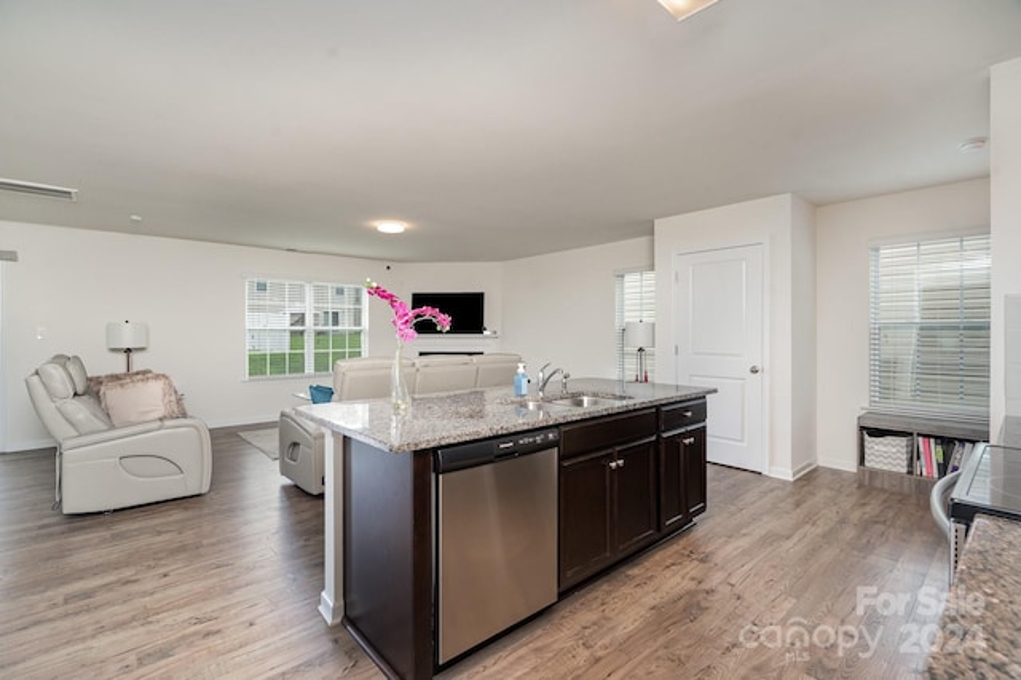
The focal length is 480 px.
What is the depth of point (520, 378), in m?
2.82
